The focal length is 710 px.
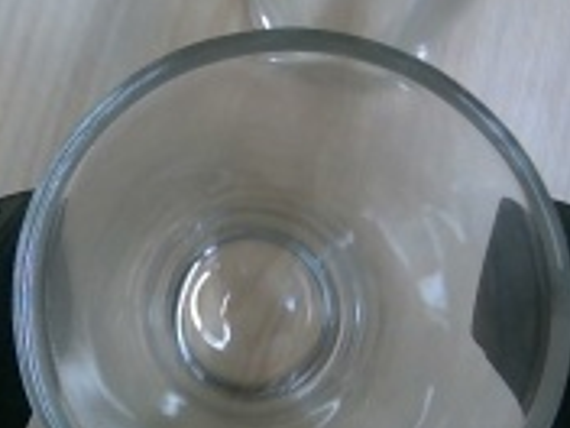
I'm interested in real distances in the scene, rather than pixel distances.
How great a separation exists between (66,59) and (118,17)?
0.019m

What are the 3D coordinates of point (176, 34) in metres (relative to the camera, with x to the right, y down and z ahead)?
(-0.031, -0.051, 0.198)

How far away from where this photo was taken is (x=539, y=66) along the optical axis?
0.203 metres

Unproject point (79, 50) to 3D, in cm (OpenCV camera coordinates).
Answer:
(-5.9, -4.7, 19.5)

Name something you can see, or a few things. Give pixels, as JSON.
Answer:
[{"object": "clear drinking glass", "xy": [293, 306]}]

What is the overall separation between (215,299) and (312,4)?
8.8cm

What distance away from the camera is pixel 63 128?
192 mm

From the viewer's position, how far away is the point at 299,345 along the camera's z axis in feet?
0.553

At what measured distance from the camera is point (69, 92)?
0.194 m

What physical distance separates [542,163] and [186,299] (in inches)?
4.12

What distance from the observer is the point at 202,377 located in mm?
171

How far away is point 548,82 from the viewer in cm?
20.3

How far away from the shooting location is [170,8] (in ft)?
0.652

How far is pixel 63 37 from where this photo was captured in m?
0.195

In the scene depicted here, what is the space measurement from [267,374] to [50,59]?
10.6 centimetres
